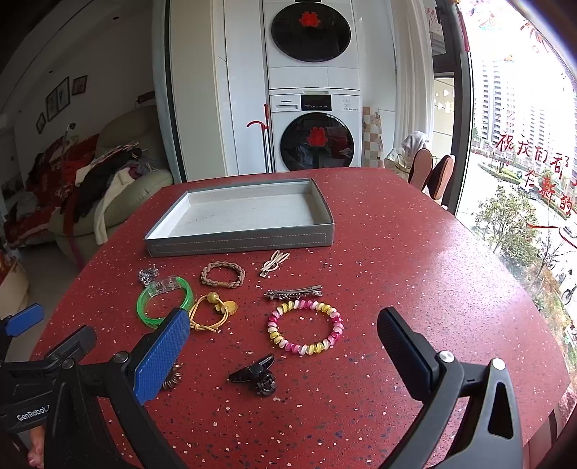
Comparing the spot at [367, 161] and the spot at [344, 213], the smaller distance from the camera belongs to the spot at [344, 213].
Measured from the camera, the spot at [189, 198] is 482 millimetres away.
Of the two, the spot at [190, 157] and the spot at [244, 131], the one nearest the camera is the spot at [190, 157].
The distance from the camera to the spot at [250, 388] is 158 millimetres.
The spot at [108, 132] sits 1251 millimetres from the camera.
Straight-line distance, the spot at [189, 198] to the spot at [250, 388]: 442 millimetres.
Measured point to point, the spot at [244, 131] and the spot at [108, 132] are 1228 millimetres apart.
